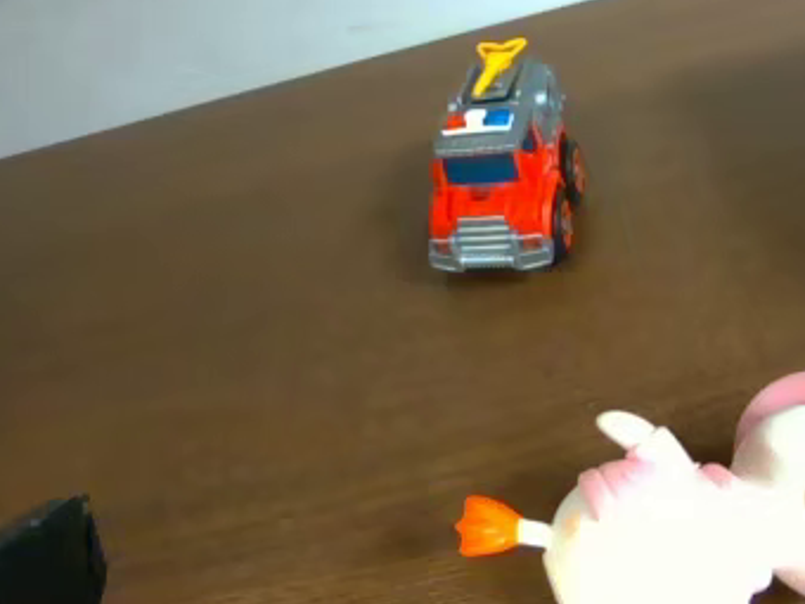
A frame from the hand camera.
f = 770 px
Input: is the gripper right of the pink-and-white duck toy
Output: nope
Input: How should I move, left or right, to get my gripper in line with the red toy fire truck?
Output: right
Input: Looking down the gripper's axis, how far ahead of the tips is the red toy fire truck? A rough figure will do.
Output: about 237 mm
Input: How much approach distance remains between the fingertips and the pink-and-white duck toy? A rough figure will do.
Output: about 72 mm
